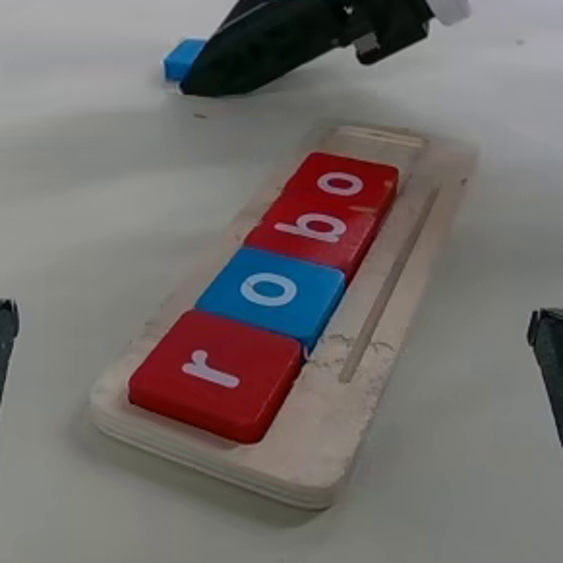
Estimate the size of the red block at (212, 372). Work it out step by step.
True size ~ 3.4 cm
Opposite edges: (153, 351), (284, 398)
Size in pixels = sqrt((284 - 153)**2 + (398 - 351)**2) = 139 px
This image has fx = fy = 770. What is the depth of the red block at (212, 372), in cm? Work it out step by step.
Depth = focal length * true size / size in pixels = 770 * 3.4 / 139 = 18.8 cm
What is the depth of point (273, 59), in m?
0.317
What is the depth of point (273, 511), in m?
0.172
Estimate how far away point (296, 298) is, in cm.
20.4
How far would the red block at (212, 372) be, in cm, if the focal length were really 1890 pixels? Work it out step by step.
Depth = focal length * true size / size in pixels = 1890 * 3.4 / 139 = 46.2 cm
